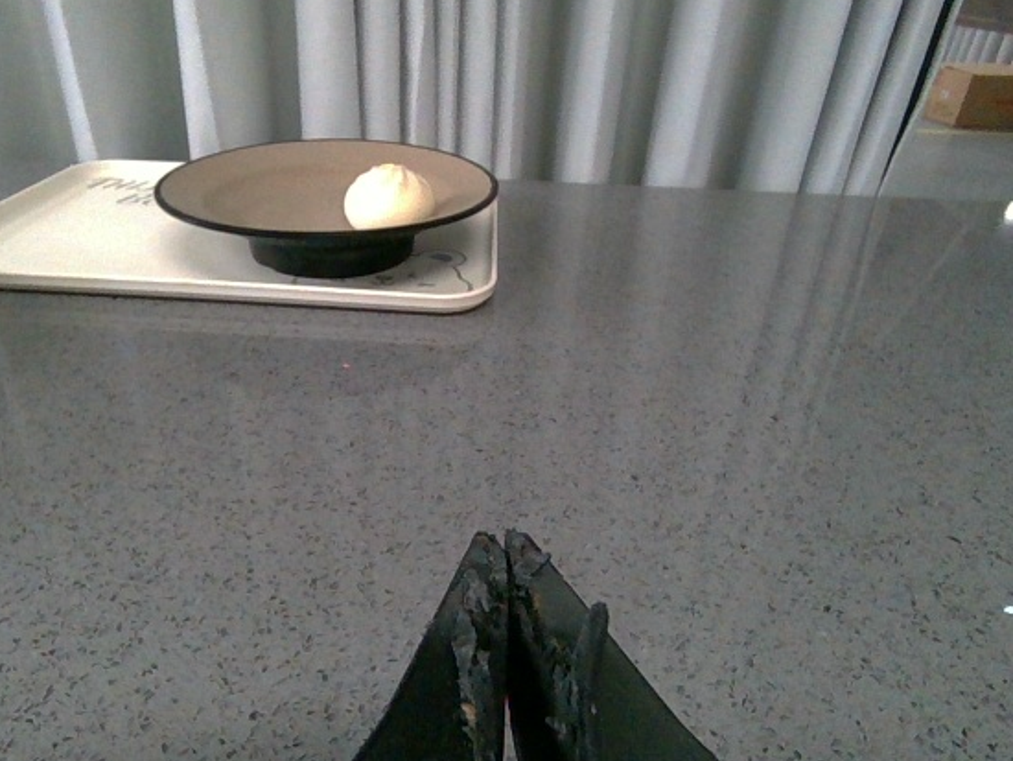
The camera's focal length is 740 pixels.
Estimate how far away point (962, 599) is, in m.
0.245
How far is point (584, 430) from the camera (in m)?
0.332
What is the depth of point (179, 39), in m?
0.652
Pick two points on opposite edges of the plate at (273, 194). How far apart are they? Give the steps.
Real size ≈ 19.2 cm
Opposite edges: (163, 209), (483, 209)
Size in the image = 483 - 163 = 320 px
